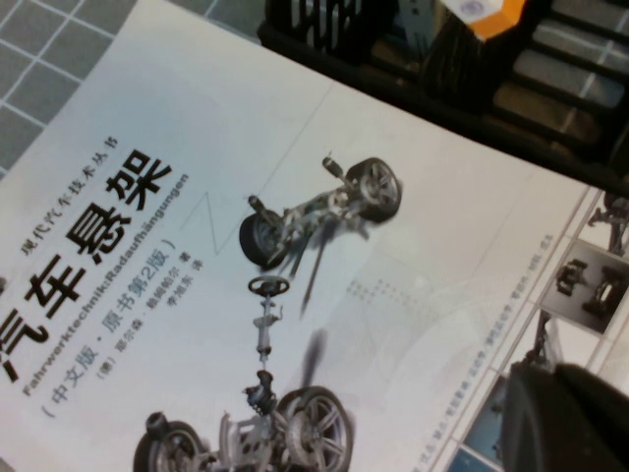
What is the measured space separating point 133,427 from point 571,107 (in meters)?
0.27

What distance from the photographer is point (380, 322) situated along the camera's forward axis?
0.683ft

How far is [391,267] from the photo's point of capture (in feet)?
0.70

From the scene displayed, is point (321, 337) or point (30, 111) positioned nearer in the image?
point (321, 337)

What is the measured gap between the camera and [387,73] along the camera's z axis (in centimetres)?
34.4

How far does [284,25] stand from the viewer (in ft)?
0.90

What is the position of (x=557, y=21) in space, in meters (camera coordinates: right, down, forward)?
(0.136, -0.127, 0.334)

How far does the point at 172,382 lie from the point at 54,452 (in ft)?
0.16

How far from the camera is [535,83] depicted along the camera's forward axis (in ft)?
1.07

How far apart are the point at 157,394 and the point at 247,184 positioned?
0.283ft

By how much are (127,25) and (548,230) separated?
204 mm

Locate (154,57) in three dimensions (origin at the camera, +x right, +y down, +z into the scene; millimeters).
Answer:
(-70, -85, 266)

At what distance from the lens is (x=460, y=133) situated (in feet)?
0.78

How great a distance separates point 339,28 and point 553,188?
16.7cm

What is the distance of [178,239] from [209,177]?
2.8cm

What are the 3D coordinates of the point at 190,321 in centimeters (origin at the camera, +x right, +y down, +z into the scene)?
(-4.6, 2.7, 22.2)

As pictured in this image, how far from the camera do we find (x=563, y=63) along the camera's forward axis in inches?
12.90

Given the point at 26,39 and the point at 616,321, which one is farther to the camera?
the point at 26,39

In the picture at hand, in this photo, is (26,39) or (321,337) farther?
(26,39)

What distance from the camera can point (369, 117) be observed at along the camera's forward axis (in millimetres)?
236

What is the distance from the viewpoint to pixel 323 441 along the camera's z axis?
0.20m

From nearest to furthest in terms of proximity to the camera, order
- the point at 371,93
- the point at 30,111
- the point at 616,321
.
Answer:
1. the point at 616,321
2. the point at 371,93
3. the point at 30,111

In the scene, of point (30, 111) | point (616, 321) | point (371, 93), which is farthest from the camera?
point (30, 111)
